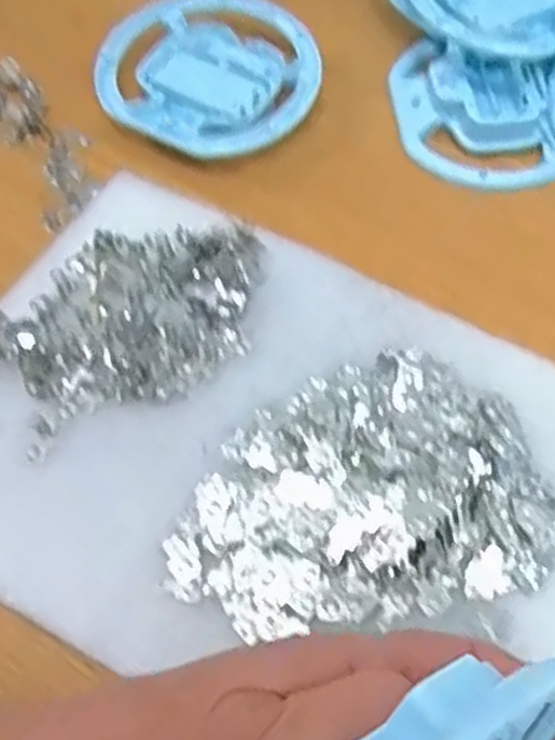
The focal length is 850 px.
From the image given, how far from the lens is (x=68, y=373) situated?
1.146 feet

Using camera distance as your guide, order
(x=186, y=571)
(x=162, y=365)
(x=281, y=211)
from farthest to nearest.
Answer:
1. (x=281, y=211)
2. (x=162, y=365)
3. (x=186, y=571)

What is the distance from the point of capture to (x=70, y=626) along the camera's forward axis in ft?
0.997

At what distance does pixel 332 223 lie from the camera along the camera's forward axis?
411mm

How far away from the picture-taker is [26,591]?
12.22 inches

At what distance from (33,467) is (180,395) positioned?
63 millimetres

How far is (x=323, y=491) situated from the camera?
314 mm

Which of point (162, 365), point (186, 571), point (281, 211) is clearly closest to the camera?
point (186, 571)

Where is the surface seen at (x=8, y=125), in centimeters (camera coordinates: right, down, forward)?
(-13.5, -12.2, 44.1)

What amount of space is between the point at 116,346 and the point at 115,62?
0.164 meters

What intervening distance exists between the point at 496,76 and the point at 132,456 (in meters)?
0.265

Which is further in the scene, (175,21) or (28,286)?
(175,21)

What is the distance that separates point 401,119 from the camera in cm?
42.6

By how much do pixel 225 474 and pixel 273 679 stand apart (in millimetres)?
126

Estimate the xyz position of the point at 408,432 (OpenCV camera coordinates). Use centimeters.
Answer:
(5.1, 2.4, 32.6)

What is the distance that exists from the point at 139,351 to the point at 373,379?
0.097 m

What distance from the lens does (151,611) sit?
30.2cm

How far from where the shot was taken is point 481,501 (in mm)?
308

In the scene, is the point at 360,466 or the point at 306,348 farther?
the point at 306,348

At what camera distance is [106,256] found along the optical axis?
375mm

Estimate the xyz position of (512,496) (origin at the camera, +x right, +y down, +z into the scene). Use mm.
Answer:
(88, 47, 311)

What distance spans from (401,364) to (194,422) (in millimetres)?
87

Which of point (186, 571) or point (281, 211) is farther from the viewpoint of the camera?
point (281, 211)
